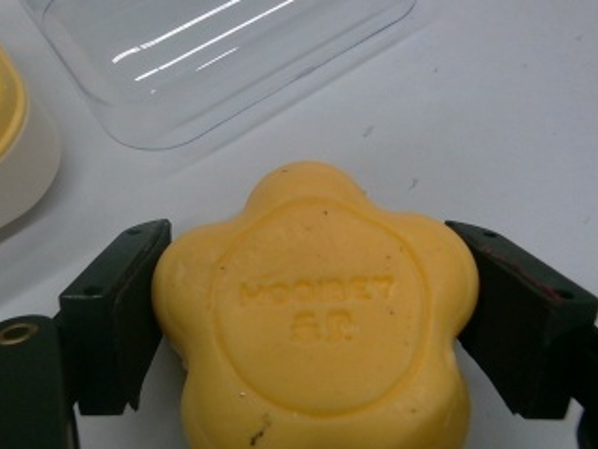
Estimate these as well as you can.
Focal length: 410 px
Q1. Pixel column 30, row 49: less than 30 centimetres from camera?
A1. yes

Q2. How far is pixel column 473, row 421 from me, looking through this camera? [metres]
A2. 0.094 metres

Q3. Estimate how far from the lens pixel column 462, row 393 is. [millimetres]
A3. 62 millimetres

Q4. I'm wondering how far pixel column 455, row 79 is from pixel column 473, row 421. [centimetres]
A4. 10.5 centimetres

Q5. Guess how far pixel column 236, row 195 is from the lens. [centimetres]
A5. 11.9 centimetres

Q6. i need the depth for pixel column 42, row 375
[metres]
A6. 0.052 metres

